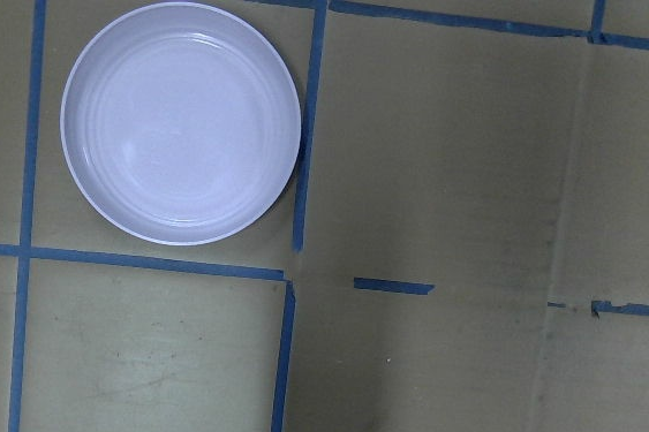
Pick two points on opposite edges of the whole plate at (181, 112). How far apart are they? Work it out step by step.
Physical size ≈ 20.0 cm
Edges: (60, 123), (300, 123)
Size in the image = 300 - 60 = 240 px
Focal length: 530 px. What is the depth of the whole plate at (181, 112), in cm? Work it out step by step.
Distance = focal length * physical size / size in the image = 530 * 20.0 / 240 = 44.2 cm
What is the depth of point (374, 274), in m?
0.485
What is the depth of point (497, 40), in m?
0.469
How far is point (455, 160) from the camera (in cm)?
47.7
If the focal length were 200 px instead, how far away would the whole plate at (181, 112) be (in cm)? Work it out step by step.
Distance = focal length * physical size / size in the image = 200 * 20.0 / 240 = 16.7 cm
